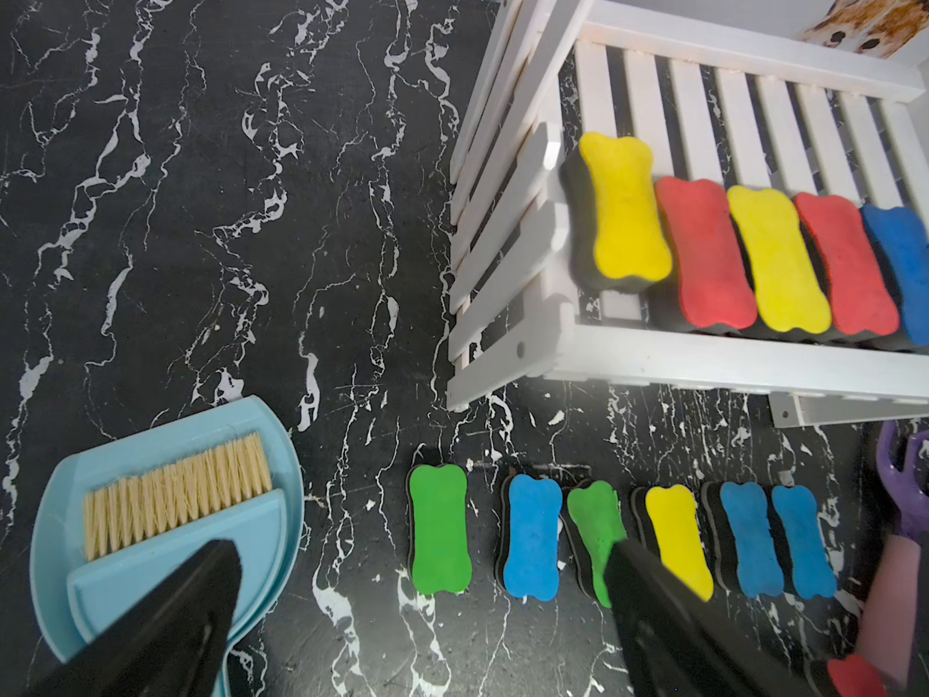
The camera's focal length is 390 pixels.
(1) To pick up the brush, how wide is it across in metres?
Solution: 0.037 meters
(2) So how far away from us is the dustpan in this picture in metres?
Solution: 0.227 meters
